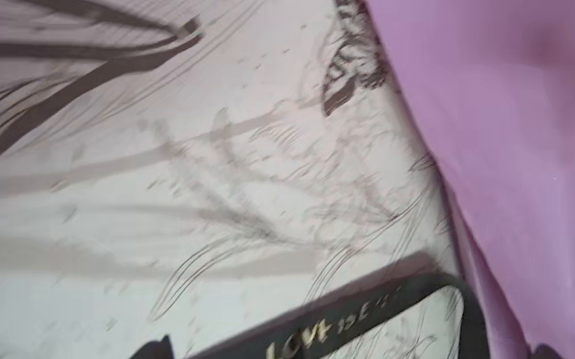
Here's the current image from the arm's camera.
From the camera, how far is the ribbon at pixel x=306, y=348? Reply in plain English. -> The camera is separated from the ribbon at pixel x=306, y=348 by 0.233 m.
Of pixel x=426, y=332 and pixel x=116, y=225, which one is farther from the camera? Reply in plain English. -> Comparing how far pixel x=116, y=225 and pixel x=426, y=332 are from the camera, the farther is pixel x=426, y=332.
Between the bouquet at pixel x=480, y=54 and the ribbon at pixel x=306, y=348, how far is it? Reply in plain English. -> The straight-line distance between the ribbon at pixel x=306, y=348 and the bouquet at pixel x=480, y=54 is 0.214 m.
From the camera, how far is the bouquet at pixel x=480, y=54? Reply in plain English. -> Looking through the camera, the bouquet at pixel x=480, y=54 is about 0.299 m away.
How far from pixel x=130, y=126 is pixel x=426, y=332? Reply in plain English. -> From pixel x=426, y=332 to pixel x=130, y=126 it is 0.213 m.
What's the camera depth reading for pixel x=466, y=278? Reply in plain English. -> Measured from the camera, pixel x=466, y=278 is 0.314 m away.
Camera-to-pixel x=130, y=126 range? Reply in plain English. -> The camera's distance to pixel x=130, y=126 comes out to 0.187 m.
How far away does pixel x=513, y=312 sit from the point where this was shot? Reply in plain English. -> Pixel x=513, y=312 appears at a camera distance of 0.318 m.
